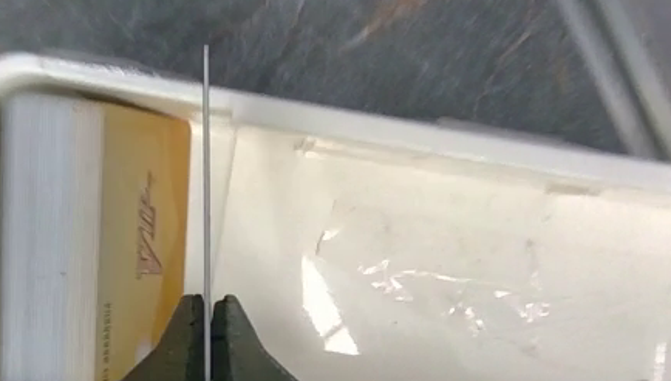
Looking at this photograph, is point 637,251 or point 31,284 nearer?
point 31,284

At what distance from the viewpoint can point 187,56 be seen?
230 millimetres

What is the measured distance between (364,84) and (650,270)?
4.57 inches

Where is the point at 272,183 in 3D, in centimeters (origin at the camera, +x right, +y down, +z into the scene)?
(-2.2, -0.2, 23.0)

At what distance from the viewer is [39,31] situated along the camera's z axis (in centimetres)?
22.3

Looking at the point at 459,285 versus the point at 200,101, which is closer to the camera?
the point at 200,101

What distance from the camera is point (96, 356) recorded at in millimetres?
173

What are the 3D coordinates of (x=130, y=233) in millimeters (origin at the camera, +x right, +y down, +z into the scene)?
(-59, 12, 186)

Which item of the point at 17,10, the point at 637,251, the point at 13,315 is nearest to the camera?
the point at 13,315

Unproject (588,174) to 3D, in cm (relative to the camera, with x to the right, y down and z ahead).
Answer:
(6.6, -0.4, 19.3)

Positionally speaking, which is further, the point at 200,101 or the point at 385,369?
the point at 385,369

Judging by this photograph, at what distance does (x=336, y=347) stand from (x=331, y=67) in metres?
0.097

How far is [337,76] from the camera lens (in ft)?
0.778

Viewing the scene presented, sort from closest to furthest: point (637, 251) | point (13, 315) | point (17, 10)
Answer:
point (13, 315), point (17, 10), point (637, 251)

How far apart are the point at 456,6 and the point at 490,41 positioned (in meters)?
0.016

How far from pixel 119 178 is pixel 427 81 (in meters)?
0.114

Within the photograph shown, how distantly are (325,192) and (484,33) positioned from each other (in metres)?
0.077

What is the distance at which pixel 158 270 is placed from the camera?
0.198m

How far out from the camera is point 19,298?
169mm

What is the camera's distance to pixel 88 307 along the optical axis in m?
0.173

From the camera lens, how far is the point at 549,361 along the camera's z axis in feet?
0.801

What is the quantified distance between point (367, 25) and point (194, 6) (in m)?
0.060

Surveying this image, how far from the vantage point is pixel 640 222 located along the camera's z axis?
9.69 inches
